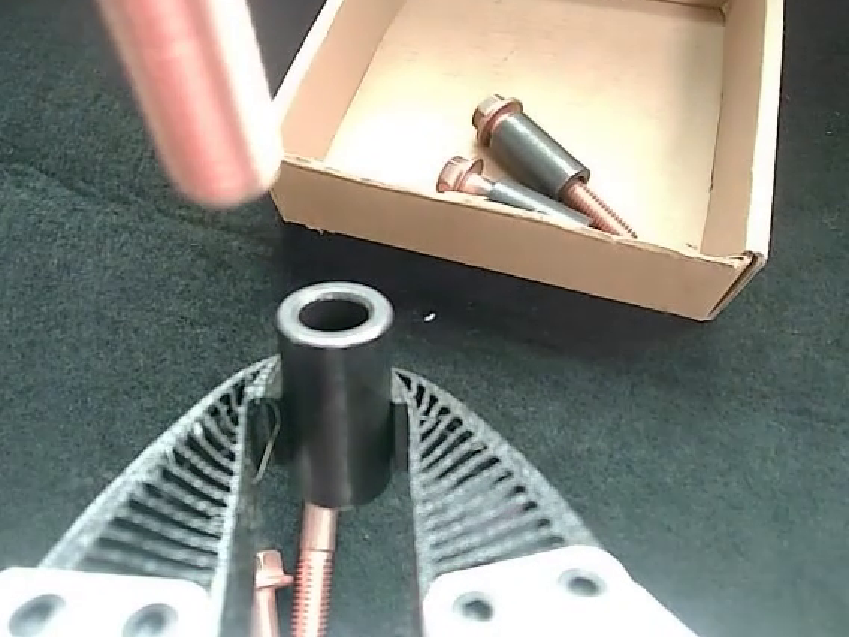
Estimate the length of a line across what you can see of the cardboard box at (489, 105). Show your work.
True span: about 15.8 cm
Edges: (279, 92), (775, 123)
Span in pixels = sqrt((775 - 279)^2 + (123 - 92)^2) = 497 px
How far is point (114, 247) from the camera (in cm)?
28.3
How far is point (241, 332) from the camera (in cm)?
25.4
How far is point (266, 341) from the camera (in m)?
0.251
